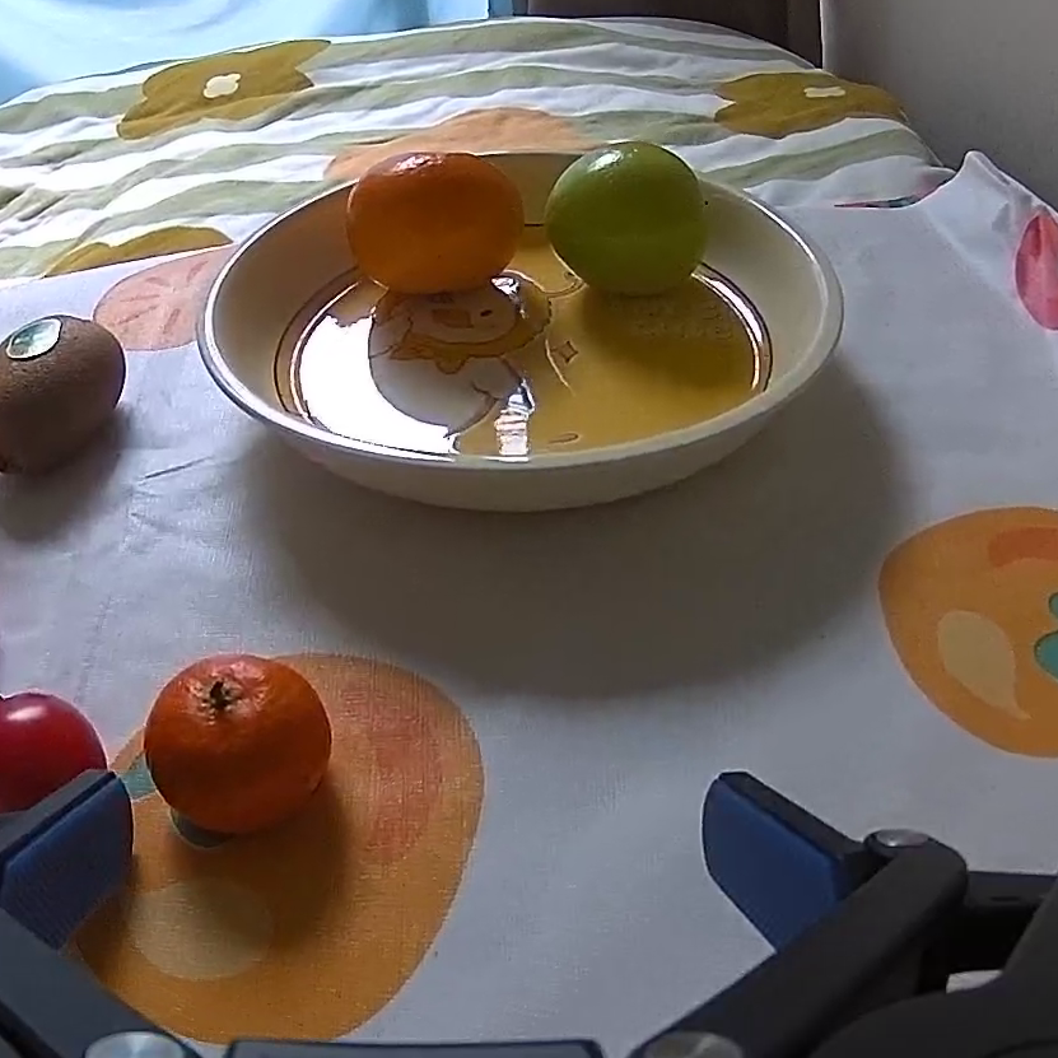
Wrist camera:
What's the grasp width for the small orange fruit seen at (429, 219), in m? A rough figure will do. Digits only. 0.06
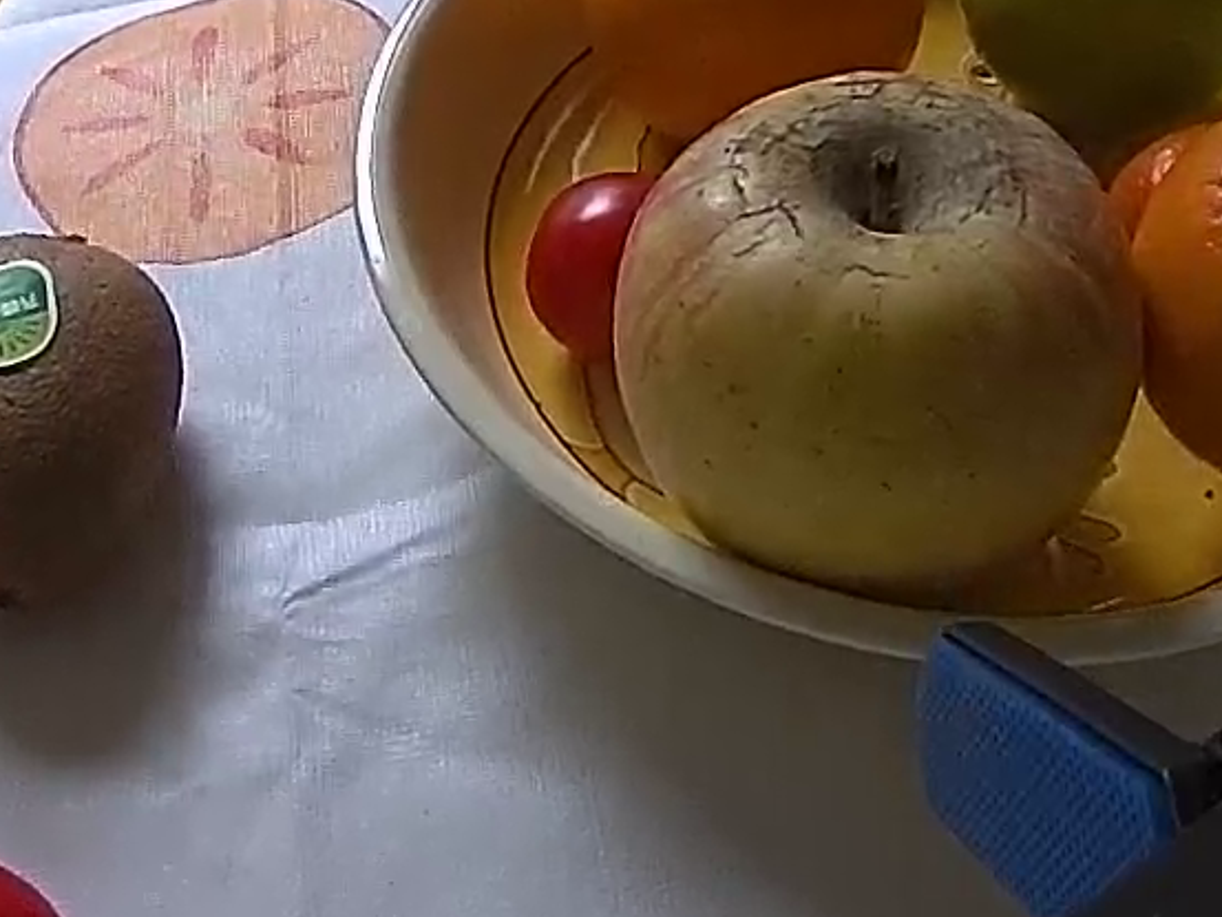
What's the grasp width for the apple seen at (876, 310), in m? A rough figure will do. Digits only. 0.07
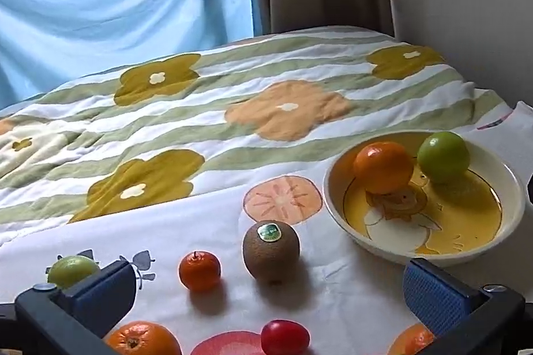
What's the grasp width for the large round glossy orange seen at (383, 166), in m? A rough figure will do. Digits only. 0.06
